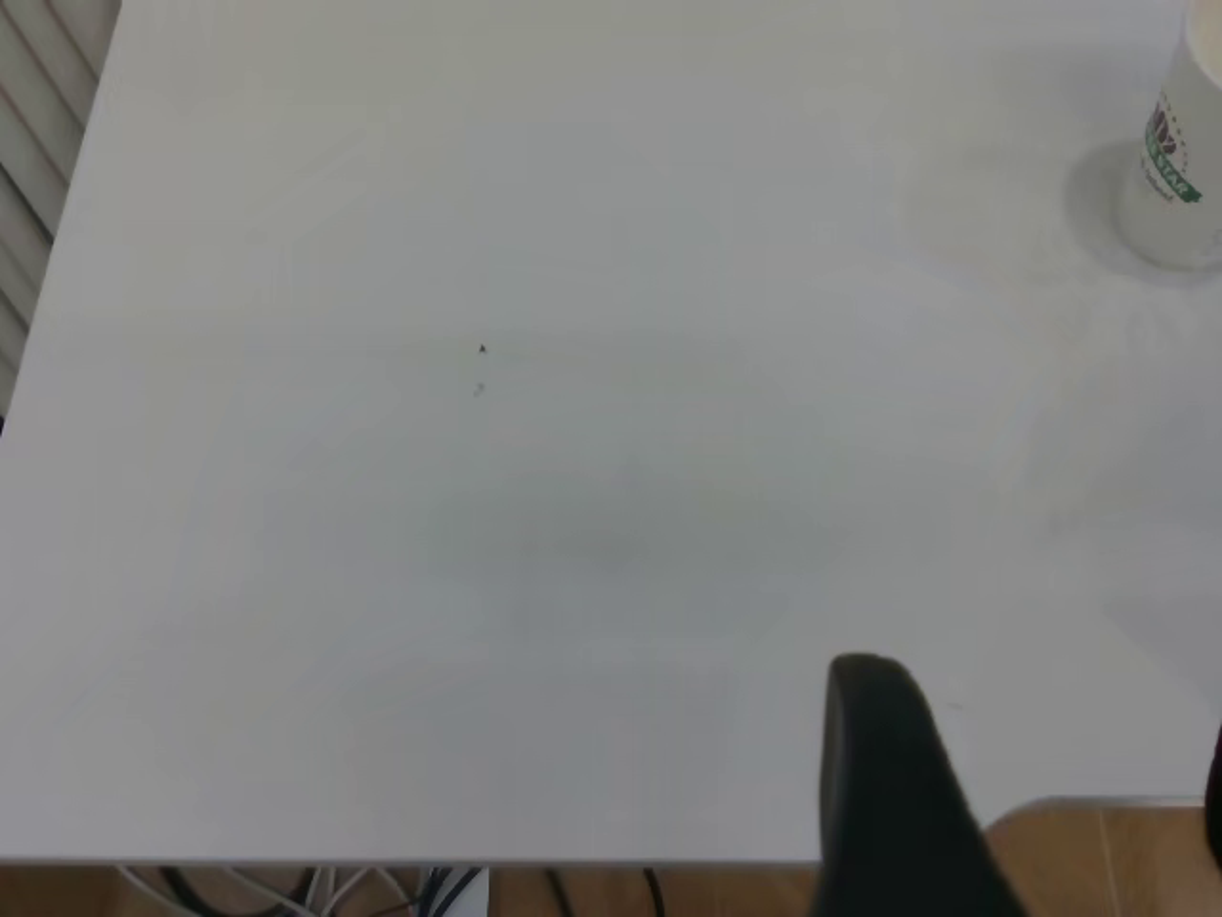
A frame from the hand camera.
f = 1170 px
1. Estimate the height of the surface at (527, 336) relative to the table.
0.0 centimeters
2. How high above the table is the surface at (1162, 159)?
6.0 centimeters
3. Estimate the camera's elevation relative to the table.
46.3 centimeters
